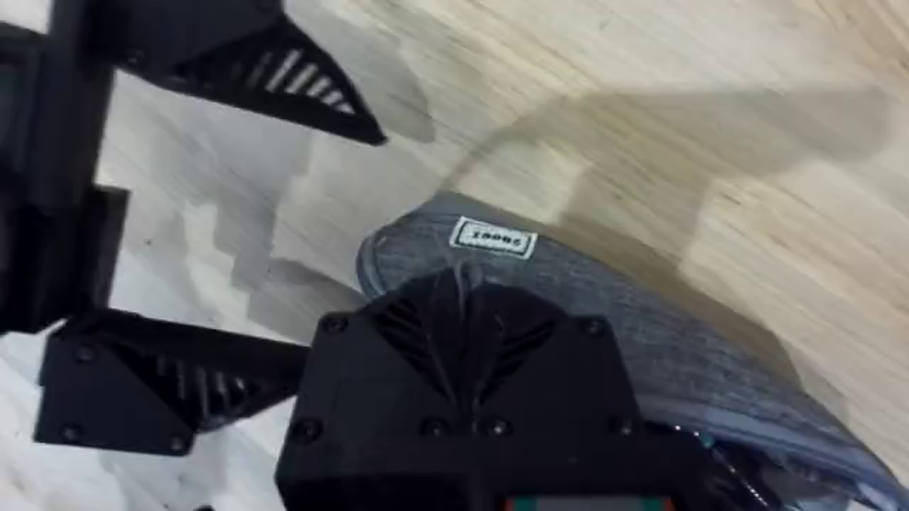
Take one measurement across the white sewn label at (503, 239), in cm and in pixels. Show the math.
True size ≈ 3.4 cm
Endpoints: (452, 230), (534, 245)
Size in pixels = √((534 − 452)² + (245 − 230)²) = 83 px
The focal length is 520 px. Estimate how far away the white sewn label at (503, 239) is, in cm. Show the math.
Distance = focal length × true size / size in pixels = 520 × 3.4 / 83 = 21.3 cm
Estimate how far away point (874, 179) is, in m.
0.23
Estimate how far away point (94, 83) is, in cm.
17.0
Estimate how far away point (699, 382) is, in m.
0.19
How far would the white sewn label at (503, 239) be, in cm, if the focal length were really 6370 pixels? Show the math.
Distance = focal length × true size / size in pixels = 6370 × 3.4 / 83 = 260.9 cm
